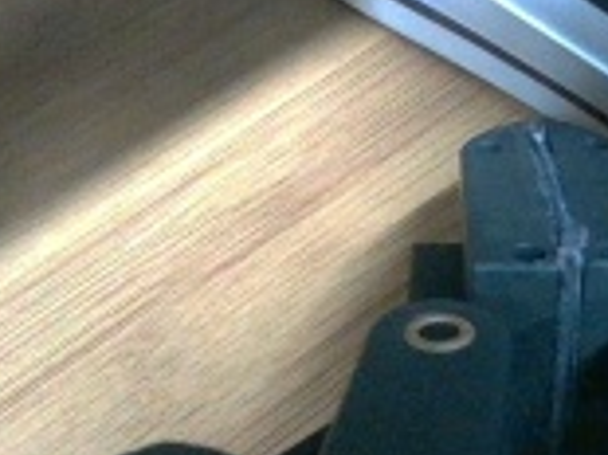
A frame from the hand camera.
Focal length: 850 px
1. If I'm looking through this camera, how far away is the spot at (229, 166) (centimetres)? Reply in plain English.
Measured from the camera, the spot at (229, 166) is 13.3 centimetres away.
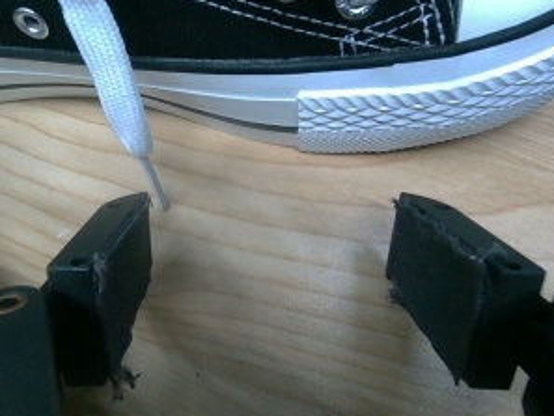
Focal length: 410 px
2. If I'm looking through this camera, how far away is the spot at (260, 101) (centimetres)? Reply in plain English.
Measured from the camera, the spot at (260, 101) is 10.4 centimetres away.
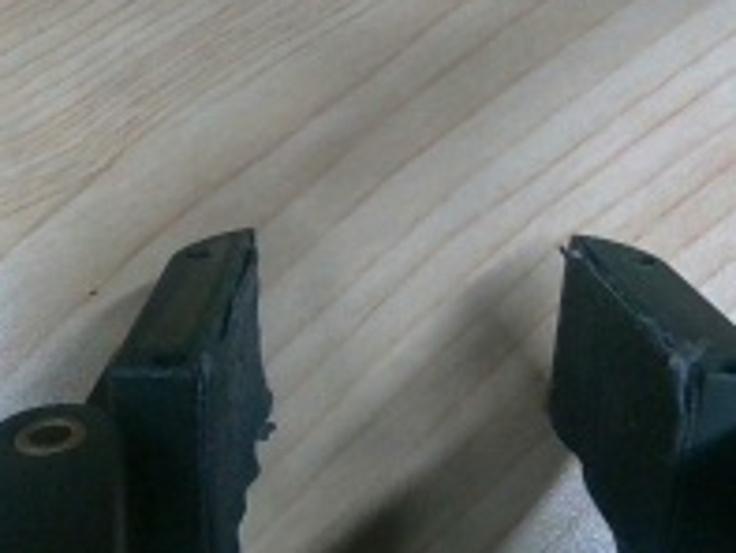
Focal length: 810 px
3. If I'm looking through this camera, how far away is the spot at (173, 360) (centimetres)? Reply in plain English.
Measured from the camera, the spot at (173, 360) is 7.1 centimetres away.
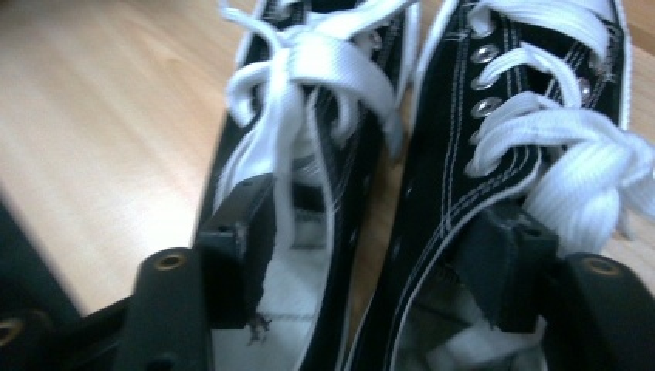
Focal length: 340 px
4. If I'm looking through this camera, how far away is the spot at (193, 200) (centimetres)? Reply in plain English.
Measured from the camera, the spot at (193, 200) is 18.3 centimetres away.
